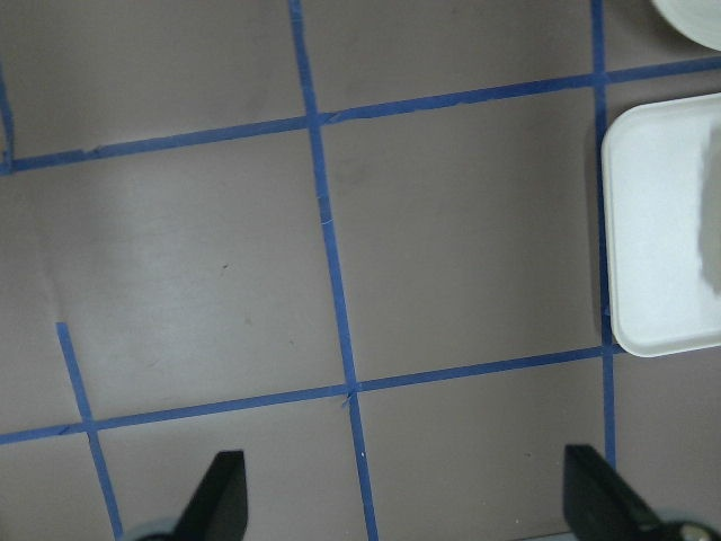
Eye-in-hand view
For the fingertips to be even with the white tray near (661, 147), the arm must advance 0.299 m.
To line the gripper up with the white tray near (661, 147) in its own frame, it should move 0.240 m right and 0.130 m up.
